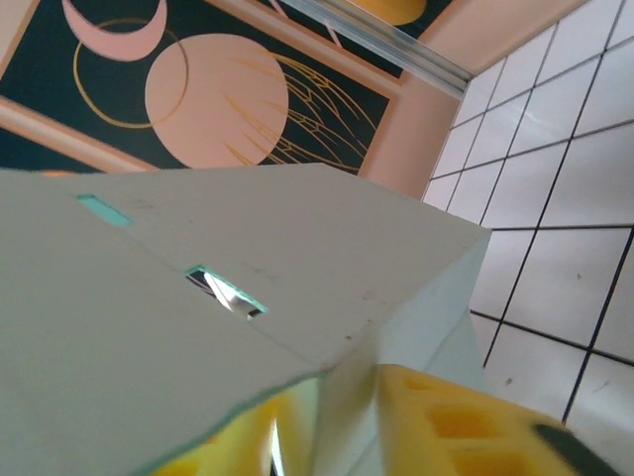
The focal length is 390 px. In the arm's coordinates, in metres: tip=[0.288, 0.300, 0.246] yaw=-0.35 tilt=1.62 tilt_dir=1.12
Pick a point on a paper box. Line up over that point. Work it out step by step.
Paper box: at (198, 297)
Where the gripper would land: right of the picture
Offset right in the picture ≈ 0.016 m (measured in the arm's xy plane; from this camera angle, the point appears left of the landing spot)
Offset up in the picture ≈ -0.011 m
Picture right, in the arm's axes = (cos(yaw), sin(yaw)) = (cos(-0.35), sin(-0.35)) = (0.939, -0.343)
Picture up, in the arm's axes = (-sin(yaw), cos(yaw)) = (0.343, 0.939)
Move = offset right × picture right + offset up × picture up = 0.016 × (0.939, -0.343) + (-0.011) × (0.343, 0.939) = (0.011, -0.016) m
Target = tip + move = (0.288, 0.300) + (0.011, -0.016) = (0.299, 0.284) m
Length of the move = √(0.011² + (-0.016)²) = 0.019 m
Lined up to begin with (within 0.02 m)? 0.019 < 0.02, so yes
